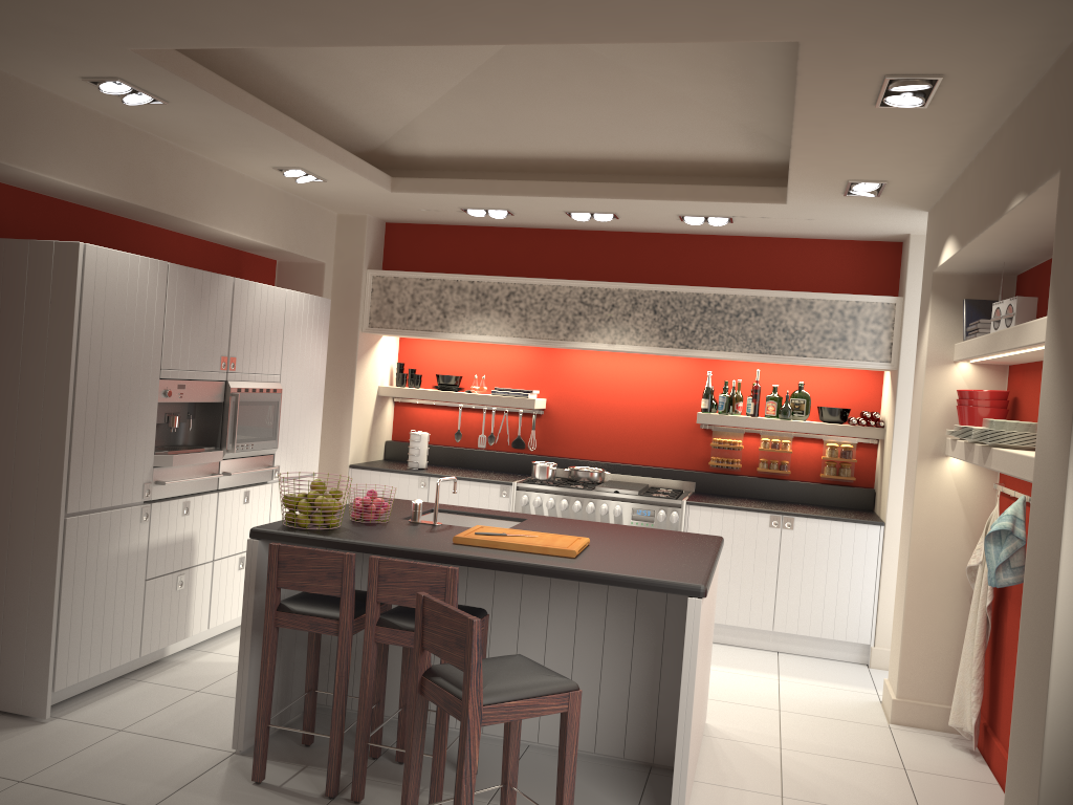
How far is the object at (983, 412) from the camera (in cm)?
502.2
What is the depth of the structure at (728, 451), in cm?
739.2
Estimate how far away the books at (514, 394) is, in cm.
769.8
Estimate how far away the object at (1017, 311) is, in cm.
440.5
